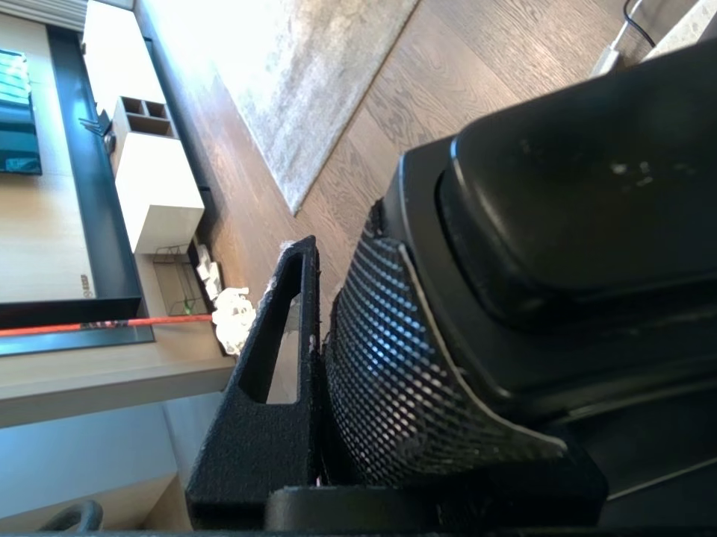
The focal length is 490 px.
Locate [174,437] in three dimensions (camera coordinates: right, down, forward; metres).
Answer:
(-1.330, 1.220, 3.376)

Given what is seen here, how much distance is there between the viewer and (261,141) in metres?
2.395

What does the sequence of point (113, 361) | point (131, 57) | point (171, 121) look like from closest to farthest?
point (113, 361) < point (171, 121) < point (131, 57)

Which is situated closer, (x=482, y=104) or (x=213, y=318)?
(x=482, y=104)

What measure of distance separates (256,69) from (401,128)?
1154mm

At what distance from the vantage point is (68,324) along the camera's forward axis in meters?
2.448

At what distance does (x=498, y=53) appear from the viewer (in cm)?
137.4

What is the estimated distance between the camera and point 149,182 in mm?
2701

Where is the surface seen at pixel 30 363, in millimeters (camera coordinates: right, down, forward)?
(-1540, 447, 2144)

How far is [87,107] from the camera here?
3.584 m

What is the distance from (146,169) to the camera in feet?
9.020

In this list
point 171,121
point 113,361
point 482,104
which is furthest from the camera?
point 171,121

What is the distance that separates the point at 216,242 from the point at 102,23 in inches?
91.73

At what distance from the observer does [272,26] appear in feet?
7.576

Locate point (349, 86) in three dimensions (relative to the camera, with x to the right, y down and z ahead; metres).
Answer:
(-0.037, -0.704, 1.874)

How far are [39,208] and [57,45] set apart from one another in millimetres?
1996

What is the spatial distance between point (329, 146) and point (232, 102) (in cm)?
97.1

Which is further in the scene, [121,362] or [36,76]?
[36,76]

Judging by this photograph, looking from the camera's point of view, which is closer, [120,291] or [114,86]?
[120,291]

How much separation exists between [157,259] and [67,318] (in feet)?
2.127

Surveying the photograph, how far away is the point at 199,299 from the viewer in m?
2.882

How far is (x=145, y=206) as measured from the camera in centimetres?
265.1

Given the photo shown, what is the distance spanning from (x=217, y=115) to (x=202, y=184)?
0.442 m
